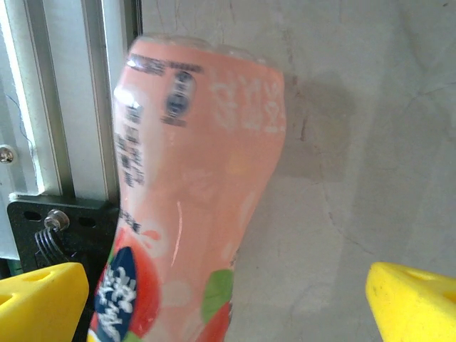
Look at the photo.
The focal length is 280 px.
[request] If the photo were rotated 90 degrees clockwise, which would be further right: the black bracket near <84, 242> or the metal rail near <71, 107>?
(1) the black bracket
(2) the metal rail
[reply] 2
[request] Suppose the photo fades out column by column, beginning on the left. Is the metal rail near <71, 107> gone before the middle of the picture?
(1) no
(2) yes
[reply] 2
